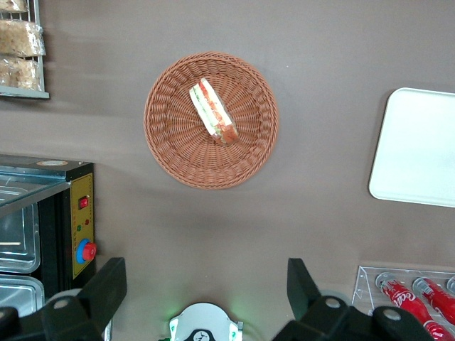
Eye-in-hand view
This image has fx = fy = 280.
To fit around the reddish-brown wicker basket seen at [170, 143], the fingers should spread 291mm.
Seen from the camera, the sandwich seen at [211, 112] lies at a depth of 537mm.
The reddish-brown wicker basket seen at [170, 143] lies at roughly 647mm from the camera.
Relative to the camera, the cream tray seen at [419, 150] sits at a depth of 650mm.
